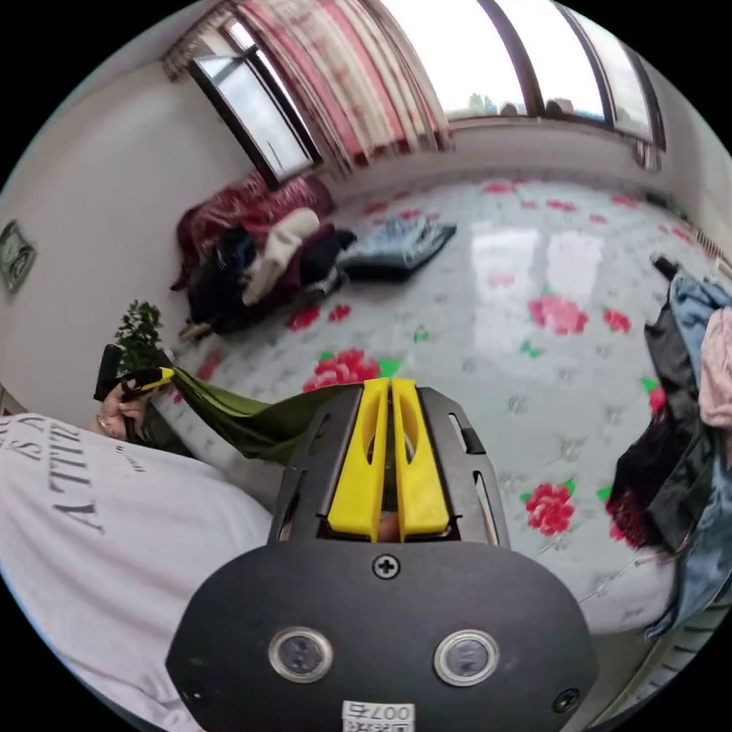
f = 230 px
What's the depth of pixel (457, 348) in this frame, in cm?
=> Looks like 46 cm.
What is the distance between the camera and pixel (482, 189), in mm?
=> Around 973 mm.
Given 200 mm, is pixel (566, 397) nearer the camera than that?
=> no
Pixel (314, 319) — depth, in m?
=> It's about 0.74 m away.
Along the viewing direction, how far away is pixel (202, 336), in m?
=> I'd estimate 1.16 m.
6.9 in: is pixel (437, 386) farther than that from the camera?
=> yes
